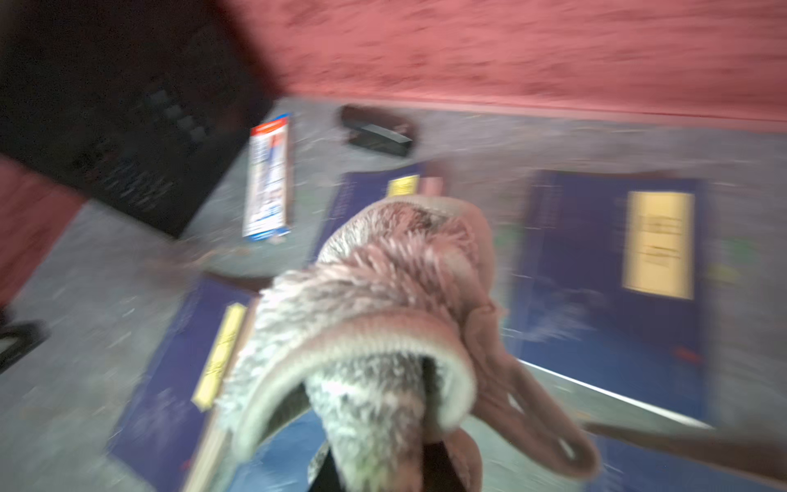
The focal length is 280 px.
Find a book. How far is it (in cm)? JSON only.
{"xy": [608, 315], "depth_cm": 22.8}
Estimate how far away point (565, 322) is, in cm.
23.8
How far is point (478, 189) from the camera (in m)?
0.32
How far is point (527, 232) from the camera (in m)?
0.28
